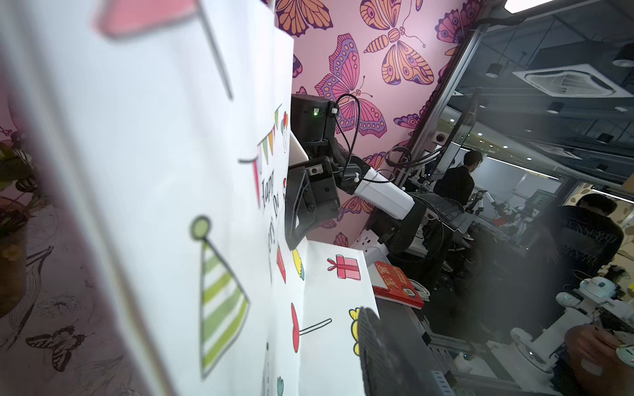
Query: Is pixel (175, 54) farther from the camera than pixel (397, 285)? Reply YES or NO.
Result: NO
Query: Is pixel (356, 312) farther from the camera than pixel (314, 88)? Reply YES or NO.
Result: NO
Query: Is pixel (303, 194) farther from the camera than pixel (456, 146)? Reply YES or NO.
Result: NO
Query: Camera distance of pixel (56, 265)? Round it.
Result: Around 50 cm
